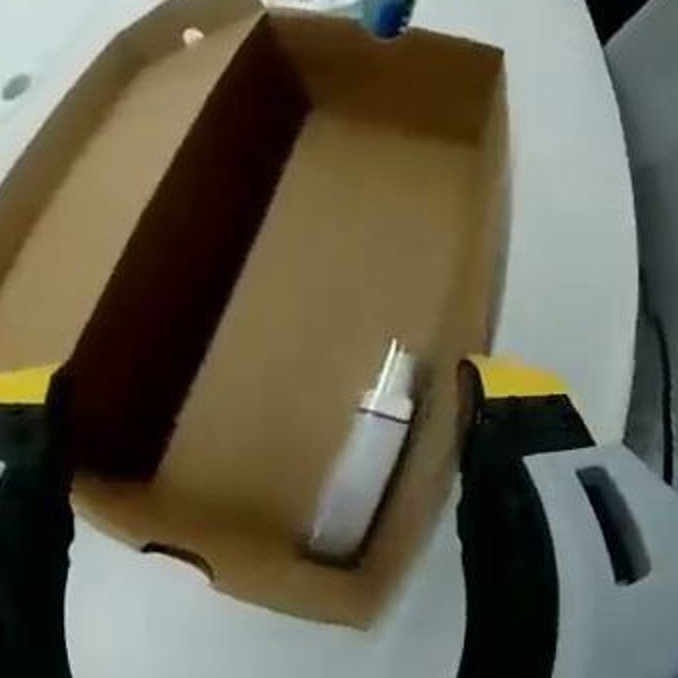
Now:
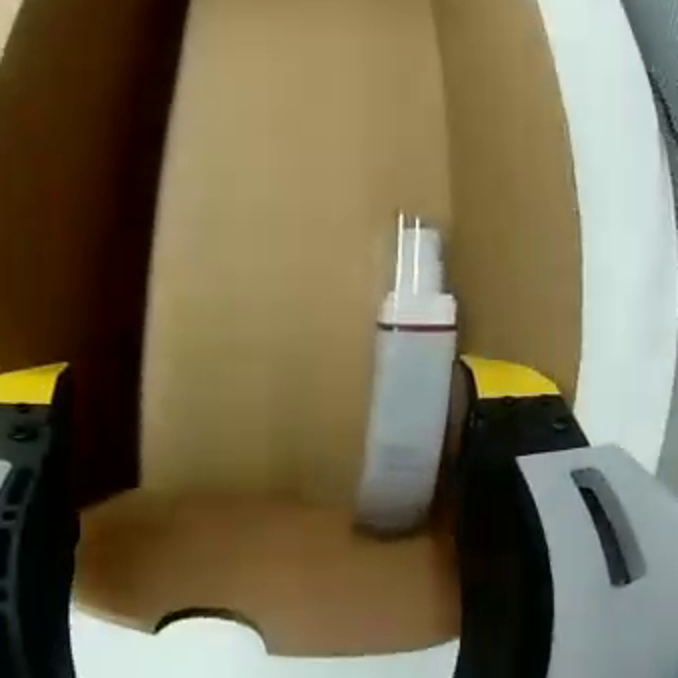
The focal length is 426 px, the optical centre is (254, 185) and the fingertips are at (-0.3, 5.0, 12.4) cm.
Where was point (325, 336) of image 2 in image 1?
[319, 410]
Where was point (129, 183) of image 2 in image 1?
[214, 274]
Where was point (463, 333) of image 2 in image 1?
[412, 427]
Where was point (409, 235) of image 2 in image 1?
[395, 354]
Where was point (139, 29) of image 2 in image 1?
[251, 166]
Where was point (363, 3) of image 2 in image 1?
[416, 186]
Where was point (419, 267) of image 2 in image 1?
[395, 376]
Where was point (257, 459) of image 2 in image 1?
[241, 484]
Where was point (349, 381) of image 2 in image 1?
[323, 446]
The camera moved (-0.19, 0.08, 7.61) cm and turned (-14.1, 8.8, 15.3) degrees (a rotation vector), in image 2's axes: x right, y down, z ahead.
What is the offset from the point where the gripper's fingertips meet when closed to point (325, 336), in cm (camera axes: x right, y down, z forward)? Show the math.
In image 1: (319, 410)
Lens distortion: too large to triangulate
Depth: about 15.7 cm
Right of the camera: about 2.8 cm
Down from the camera: about 5.9 cm
Offset = (right, down, depth) - fingertips = (2.8, 5.9, 15.7) - (-0.3, 5.0, 12.4) = (3.1, 0.9, 3.3) cm
Between the fingers? no
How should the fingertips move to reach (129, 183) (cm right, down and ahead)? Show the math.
In image 1: (214, 274)
Lens distortion: too large to triangulate
Depth: about 17.4 cm
Right of the camera: about -5.3 cm
Down from the camera: about -0.1 cm
Offset = (right, down, depth) - fingertips = (-5.3, -0.1, 17.4) - (-0.3, 5.0, 12.4) = (-5.0, -5.1, 5.0) cm
Between the fingers? no
